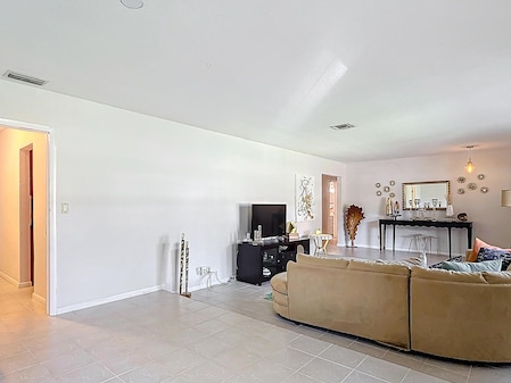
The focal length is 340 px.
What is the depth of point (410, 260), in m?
3.11
